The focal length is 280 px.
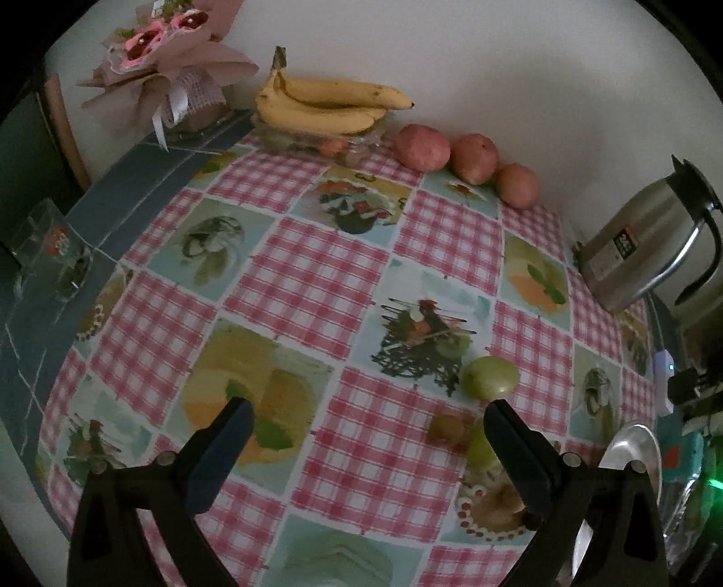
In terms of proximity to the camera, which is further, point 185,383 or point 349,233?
point 349,233

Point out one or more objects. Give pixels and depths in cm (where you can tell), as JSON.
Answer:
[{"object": "clear box", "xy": [50, 244]}, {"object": "green fruit", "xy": [489, 377], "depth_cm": 20.5}, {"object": "steel kettle", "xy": [651, 253]}, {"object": "wrapped bouquet", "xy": [167, 68]}]

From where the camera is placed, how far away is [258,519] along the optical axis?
160 millimetres

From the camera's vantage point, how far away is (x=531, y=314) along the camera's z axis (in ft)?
0.912

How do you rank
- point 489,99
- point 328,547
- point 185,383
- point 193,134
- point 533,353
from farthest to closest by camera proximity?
point 193,134
point 489,99
point 533,353
point 185,383
point 328,547

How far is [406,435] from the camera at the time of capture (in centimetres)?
20.9

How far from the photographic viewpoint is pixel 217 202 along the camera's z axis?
0.281m

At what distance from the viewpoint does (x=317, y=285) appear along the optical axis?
0.836 ft

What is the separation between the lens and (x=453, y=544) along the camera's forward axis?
169mm

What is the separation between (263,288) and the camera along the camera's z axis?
0.804 ft

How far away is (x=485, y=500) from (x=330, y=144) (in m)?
0.443

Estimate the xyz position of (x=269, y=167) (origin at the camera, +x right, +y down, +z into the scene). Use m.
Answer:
(-0.131, -0.203, 0.318)

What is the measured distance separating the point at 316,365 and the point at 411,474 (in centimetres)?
11.9

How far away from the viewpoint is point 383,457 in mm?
199

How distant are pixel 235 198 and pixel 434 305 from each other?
26.1 centimetres

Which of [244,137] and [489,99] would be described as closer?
[489,99]

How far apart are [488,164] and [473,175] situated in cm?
3.0

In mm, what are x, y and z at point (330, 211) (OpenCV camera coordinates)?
(-40, -120, 294)
